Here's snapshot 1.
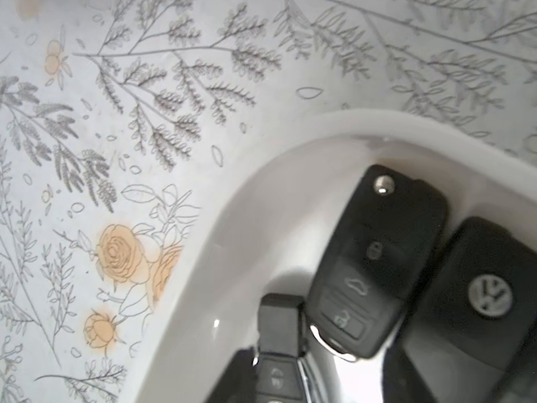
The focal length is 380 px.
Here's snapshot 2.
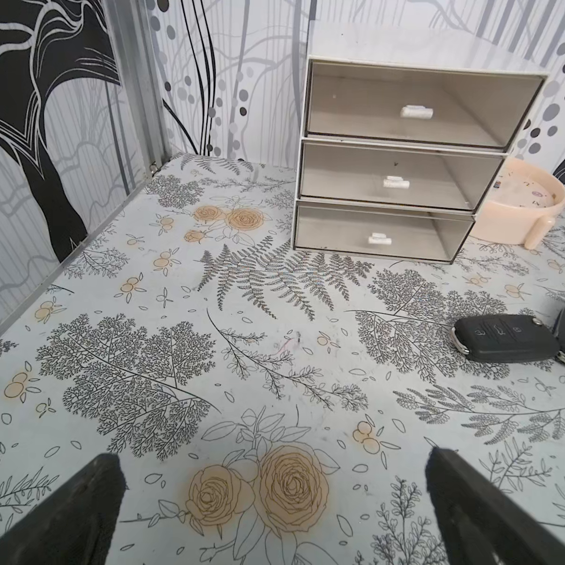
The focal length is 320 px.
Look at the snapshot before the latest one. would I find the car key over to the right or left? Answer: right
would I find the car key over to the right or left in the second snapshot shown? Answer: right
